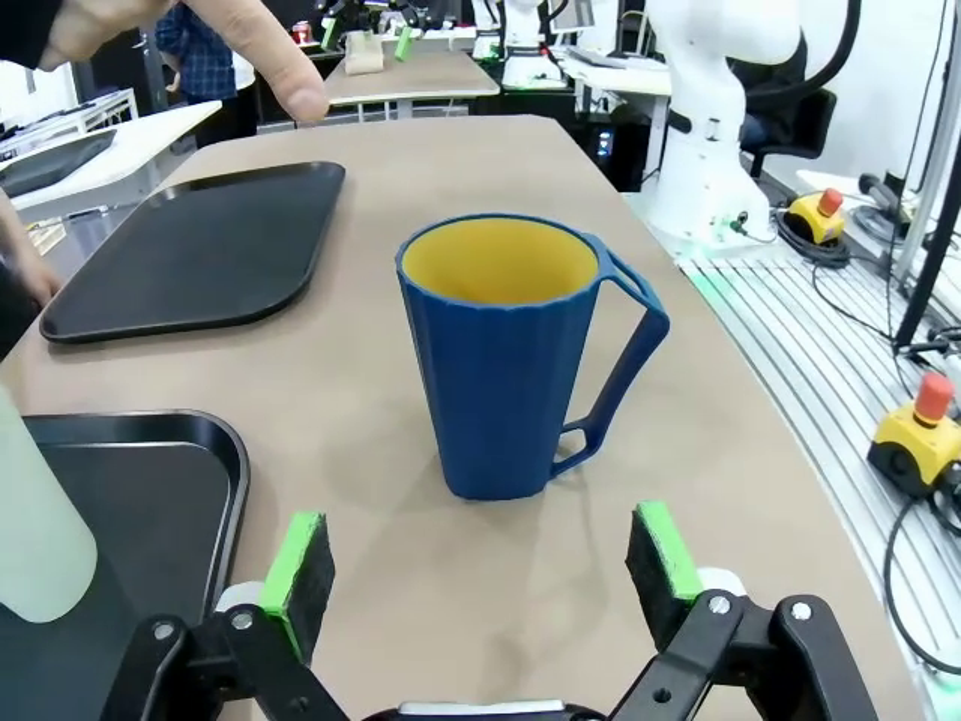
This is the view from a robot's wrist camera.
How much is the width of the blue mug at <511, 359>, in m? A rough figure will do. I'd estimate 0.10 m.
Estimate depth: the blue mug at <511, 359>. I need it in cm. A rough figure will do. I'd say 19 cm.
